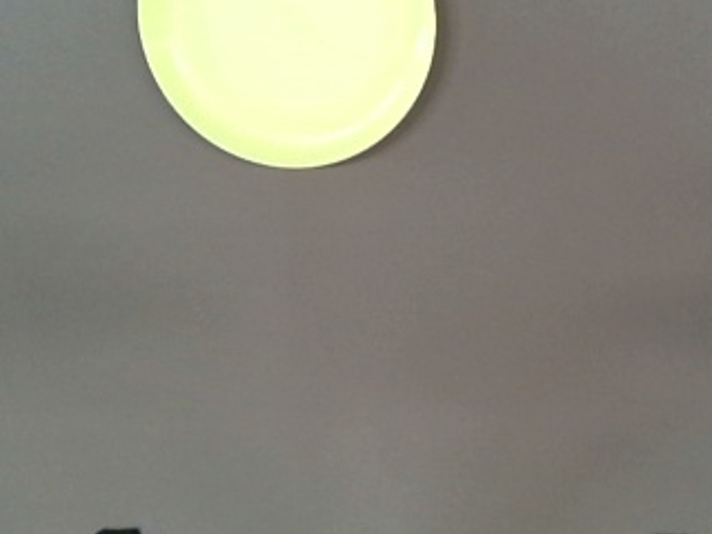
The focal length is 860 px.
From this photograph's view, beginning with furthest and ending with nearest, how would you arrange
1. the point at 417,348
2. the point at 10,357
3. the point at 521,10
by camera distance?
1. the point at 10,357
2. the point at 417,348
3. the point at 521,10

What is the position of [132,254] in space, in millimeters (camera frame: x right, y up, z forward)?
(-155, 9, 629)

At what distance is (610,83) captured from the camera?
1.767 feet

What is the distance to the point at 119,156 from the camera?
0.605 meters

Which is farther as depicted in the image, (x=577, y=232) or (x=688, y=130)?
(x=577, y=232)

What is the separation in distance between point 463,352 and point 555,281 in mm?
85

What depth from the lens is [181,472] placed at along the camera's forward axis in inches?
27.08

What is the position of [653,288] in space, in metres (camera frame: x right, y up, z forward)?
(0.208, -0.015, 0.583)

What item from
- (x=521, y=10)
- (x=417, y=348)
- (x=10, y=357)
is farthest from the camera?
(x=10, y=357)

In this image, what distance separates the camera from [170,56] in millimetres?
568

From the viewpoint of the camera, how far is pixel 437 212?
0.586 m

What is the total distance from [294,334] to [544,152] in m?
0.221

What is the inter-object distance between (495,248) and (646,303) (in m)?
0.115

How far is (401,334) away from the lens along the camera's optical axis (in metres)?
0.622

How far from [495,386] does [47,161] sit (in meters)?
0.349

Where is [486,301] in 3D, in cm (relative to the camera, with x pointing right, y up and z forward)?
(9.3, -2.4, 60.4)

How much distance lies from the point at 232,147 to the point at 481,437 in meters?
0.277

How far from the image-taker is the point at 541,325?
1.982 feet

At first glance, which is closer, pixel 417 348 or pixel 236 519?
pixel 417 348

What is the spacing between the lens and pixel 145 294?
0.638 m

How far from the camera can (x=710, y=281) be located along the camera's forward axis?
57.5cm

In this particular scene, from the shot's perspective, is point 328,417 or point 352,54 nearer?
point 352,54

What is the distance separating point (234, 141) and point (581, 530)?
393 millimetres
